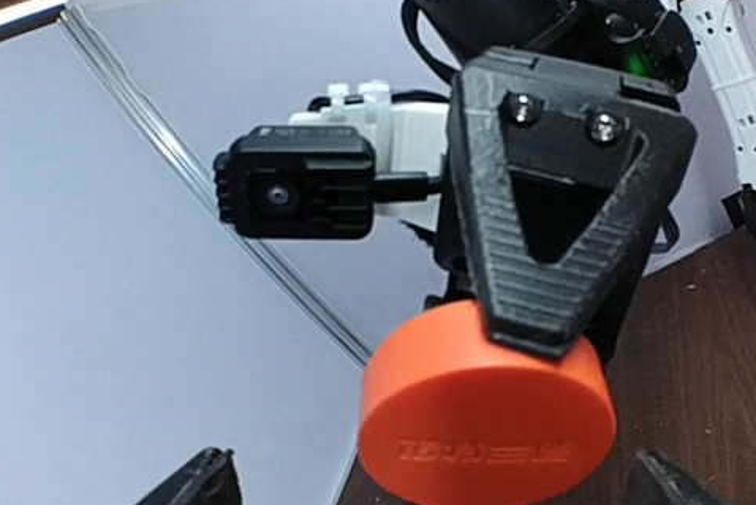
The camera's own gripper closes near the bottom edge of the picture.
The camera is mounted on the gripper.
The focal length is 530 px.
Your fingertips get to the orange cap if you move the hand 0.7cm right, 1.4cm up and 0.3cm forward.
